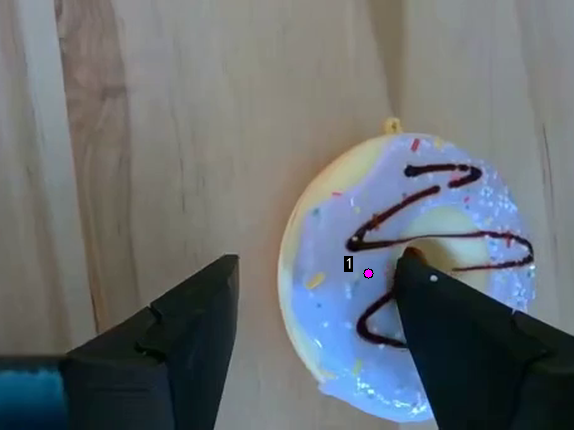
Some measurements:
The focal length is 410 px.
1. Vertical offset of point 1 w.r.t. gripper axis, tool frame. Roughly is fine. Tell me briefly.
Looks like 5 millimetres up.
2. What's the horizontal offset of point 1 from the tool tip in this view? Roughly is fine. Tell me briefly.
Something like 10 millimetres to the right.
